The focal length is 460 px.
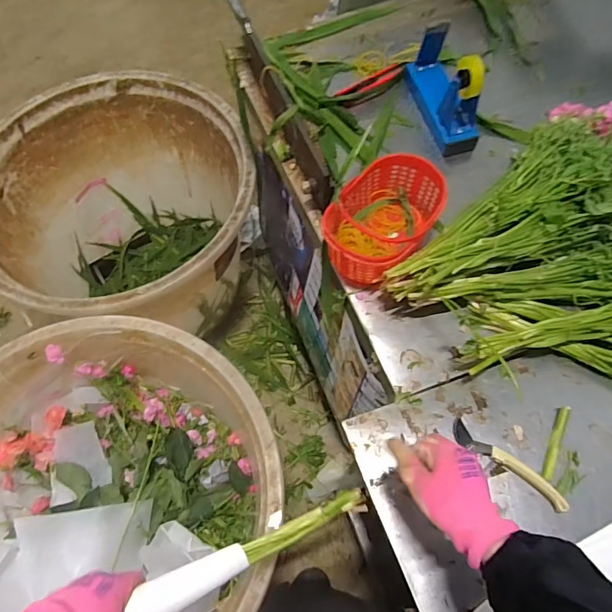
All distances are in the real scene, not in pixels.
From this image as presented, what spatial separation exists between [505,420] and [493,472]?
0.082 metres

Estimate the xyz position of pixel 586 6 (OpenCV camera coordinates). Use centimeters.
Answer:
(68.8, -73.1, 126.4)

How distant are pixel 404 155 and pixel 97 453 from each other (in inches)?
35.45

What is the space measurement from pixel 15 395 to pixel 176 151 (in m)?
0.891

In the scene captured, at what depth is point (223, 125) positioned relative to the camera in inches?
50.22

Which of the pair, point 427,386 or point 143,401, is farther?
point 143,401

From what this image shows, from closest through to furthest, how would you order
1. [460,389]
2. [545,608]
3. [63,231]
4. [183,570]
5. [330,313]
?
1. [545,608]
2. [183,570]
3. [460,389]
4. [330,313]
5. [63,231]

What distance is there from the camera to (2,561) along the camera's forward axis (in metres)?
0.823

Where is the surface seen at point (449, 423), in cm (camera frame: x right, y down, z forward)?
(19.9, 16.7, 63.8)

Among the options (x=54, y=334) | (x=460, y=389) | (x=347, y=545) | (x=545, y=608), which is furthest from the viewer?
(x=347, y=545)

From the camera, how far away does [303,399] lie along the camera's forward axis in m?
1.438

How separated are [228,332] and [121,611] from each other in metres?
1.175

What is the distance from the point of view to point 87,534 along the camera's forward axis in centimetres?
90.9

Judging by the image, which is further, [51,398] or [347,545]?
[347,545]

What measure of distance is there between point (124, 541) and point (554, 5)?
1670 millimetres

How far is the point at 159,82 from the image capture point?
1332 millimetres

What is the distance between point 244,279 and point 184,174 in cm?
39.5

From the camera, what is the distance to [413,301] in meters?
0.673

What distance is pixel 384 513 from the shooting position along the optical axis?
58.9cm

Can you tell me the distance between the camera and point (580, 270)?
0.707m

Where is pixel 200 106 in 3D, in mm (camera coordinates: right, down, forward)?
(-291, -536, 1300)

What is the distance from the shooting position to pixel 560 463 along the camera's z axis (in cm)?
61.4

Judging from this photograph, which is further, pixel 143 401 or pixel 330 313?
pixel 143 401
